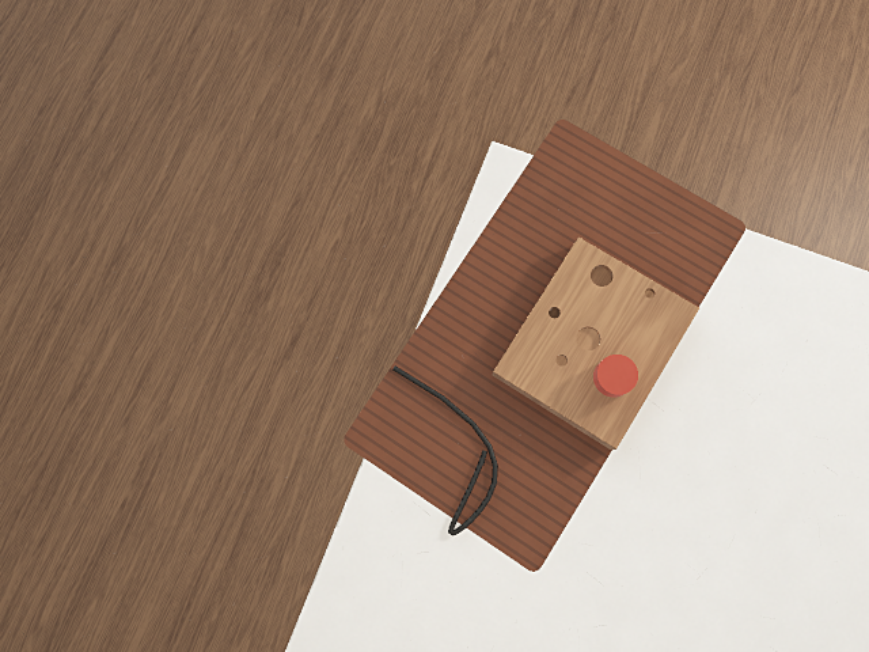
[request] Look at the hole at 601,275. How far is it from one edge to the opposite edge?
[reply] About 26mm
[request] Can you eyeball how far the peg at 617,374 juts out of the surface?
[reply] About 25mm
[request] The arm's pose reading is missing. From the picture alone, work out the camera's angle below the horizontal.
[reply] About 78 deg
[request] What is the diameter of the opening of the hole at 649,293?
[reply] About 12mm
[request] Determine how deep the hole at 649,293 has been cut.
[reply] About 6mm
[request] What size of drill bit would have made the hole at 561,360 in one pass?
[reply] About 13mm
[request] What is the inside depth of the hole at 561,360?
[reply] About 5mm
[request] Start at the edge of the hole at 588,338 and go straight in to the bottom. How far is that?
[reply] About 5mm
